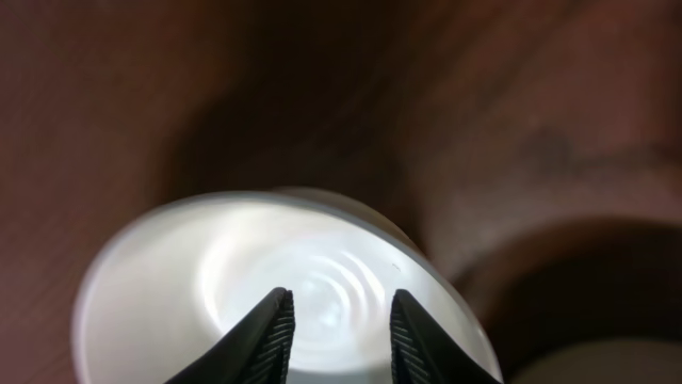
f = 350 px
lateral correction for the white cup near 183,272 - left
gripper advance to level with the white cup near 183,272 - 3.8 cm
